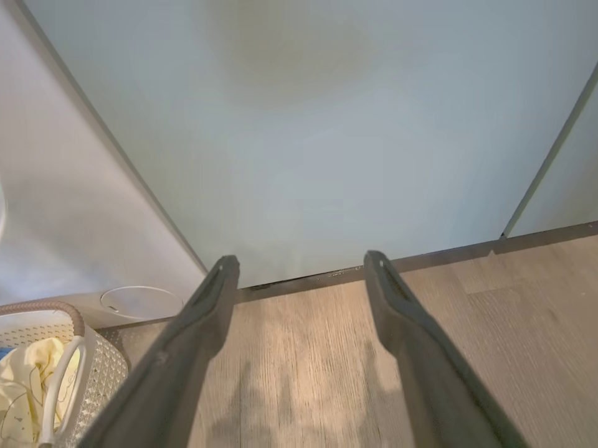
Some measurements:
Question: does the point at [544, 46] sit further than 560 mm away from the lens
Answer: No

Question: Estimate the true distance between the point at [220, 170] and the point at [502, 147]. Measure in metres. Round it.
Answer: 0.28 m

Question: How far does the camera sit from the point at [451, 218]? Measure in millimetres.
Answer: 384 mm

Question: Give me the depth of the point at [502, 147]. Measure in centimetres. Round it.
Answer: 30 cm

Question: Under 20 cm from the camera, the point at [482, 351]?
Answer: No

